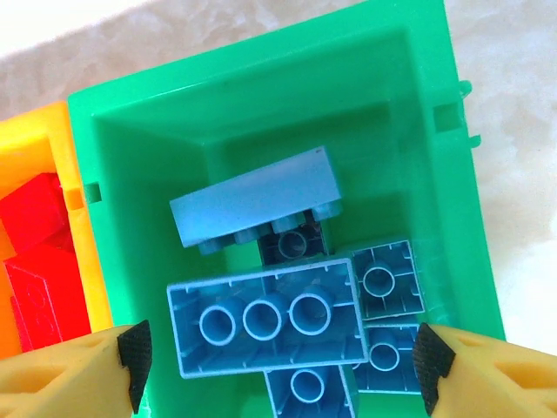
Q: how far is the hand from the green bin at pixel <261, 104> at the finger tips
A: roughly 8.8 centimeters
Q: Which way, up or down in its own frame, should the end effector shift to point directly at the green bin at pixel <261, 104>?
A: up
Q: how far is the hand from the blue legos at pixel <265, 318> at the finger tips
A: roughly 2.3 centimeters
